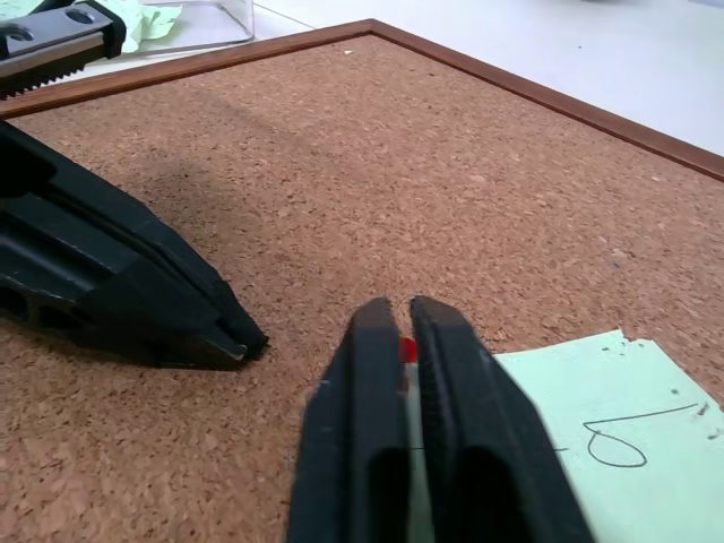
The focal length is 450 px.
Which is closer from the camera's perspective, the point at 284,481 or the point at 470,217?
the point at 284,481

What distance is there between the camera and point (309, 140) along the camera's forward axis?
17.8 cm

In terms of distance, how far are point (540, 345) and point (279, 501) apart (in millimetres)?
73

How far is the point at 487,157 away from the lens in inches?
7.04

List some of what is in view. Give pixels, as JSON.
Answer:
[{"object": "red pushpin", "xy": [407, 351]}]

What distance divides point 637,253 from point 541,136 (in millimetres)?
77

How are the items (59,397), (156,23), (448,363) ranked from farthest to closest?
1. (156,23)
2. (59,397)
3. (448,363)

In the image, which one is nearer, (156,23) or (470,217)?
(470,217)

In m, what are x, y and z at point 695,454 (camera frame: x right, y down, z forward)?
(0.073, 0.039, 0.095)

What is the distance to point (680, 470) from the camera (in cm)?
9.2

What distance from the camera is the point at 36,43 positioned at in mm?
104

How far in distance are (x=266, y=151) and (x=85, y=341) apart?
0.330 ft

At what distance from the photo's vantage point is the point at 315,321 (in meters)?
0.114

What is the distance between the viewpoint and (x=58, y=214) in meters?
0.087

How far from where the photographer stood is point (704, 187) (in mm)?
176

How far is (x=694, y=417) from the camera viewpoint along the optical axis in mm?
101

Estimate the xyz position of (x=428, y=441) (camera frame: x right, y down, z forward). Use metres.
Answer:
(0.011, 0.025, 0.065)

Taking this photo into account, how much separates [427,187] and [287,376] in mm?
90
